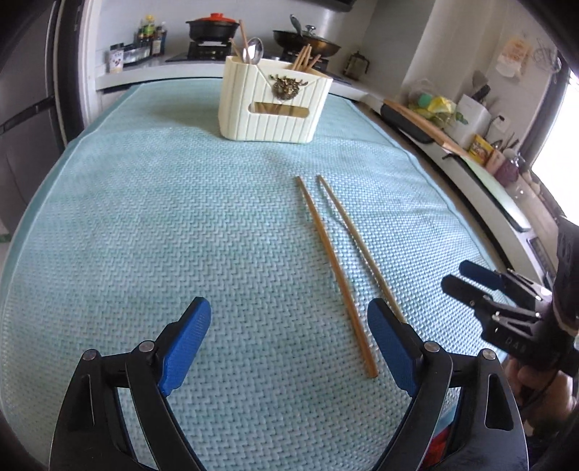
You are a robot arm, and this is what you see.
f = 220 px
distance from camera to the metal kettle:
95.6 cm
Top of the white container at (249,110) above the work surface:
12.1 cm
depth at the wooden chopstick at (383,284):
20.5 cm
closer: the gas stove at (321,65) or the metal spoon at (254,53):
The metal spoon
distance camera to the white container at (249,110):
28.4 cm
